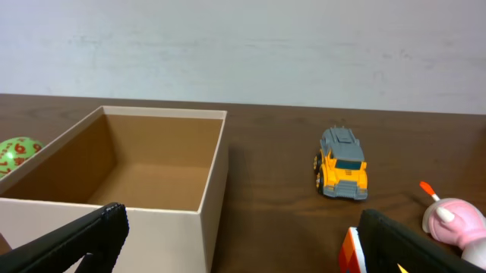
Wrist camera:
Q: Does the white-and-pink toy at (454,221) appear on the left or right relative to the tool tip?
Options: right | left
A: right
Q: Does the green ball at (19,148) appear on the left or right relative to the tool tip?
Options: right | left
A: left
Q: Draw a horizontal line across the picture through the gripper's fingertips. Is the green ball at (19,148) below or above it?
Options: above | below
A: above
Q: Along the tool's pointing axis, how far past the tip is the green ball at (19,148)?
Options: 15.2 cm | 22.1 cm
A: 22.1 cm
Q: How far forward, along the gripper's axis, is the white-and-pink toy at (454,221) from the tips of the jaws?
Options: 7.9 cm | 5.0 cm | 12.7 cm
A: 12.7 cm
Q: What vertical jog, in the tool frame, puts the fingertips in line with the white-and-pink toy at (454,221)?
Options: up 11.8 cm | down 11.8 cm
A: down 11.8 cm
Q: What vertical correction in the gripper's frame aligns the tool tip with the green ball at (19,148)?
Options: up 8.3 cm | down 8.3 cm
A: down 8.3 cm
